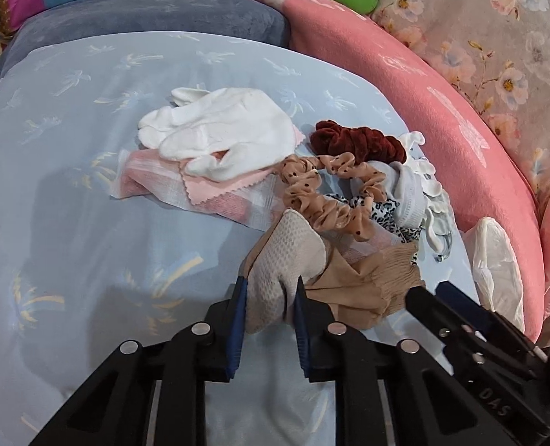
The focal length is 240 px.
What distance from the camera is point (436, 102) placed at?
364 mm

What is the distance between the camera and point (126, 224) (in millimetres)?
124

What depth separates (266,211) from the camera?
0.530ft

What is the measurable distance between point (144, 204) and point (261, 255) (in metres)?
0.081

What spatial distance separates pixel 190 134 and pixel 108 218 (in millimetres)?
73

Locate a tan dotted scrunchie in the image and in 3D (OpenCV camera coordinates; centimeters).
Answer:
[328,200], at (3.0, -1.3, 13.6)

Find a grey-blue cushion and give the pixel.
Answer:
(147, 13)

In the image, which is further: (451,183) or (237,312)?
(451,183)

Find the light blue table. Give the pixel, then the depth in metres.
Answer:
[69,209], 0.112 metres

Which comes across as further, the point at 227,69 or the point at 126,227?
the point at 227,69

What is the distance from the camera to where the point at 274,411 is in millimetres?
105

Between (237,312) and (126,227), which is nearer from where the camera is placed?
(237,312)

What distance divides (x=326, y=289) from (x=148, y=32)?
0.392m

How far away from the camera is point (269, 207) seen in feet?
0.535

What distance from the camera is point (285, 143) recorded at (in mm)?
168

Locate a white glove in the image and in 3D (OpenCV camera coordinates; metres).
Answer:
[226,138], at (-0.031, -0.055, 0.147)

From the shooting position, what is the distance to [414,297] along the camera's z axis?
127 millimetres

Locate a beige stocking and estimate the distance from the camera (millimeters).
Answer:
[285,267], 108 millimeters

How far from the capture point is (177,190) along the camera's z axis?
13.6cm

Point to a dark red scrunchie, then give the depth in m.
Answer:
[356,142], 0.177 m

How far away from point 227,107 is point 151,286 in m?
0.136

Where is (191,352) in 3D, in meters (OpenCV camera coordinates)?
(-0.026, 0.040, 0.064)

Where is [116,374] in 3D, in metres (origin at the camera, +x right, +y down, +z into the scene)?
(-0.048, 0.046, 0.051)
